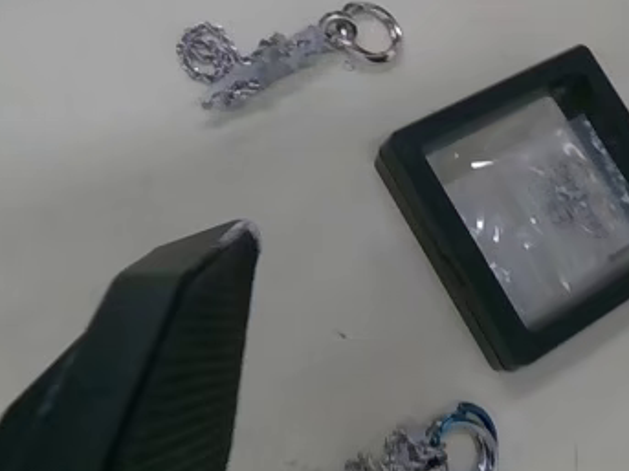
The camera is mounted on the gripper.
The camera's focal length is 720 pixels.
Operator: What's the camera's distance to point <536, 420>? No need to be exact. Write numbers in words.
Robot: Nineteen centimetres
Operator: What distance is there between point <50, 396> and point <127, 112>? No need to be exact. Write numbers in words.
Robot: Fourteen centimetres
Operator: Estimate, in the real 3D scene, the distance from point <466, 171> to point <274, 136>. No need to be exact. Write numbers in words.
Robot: Five centimetres
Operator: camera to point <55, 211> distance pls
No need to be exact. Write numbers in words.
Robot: Eighteen centimetres
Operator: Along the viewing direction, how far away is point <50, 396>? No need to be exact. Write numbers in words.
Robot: Seven centimetres
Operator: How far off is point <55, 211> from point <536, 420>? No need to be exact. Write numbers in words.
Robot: Thirteen centimetres
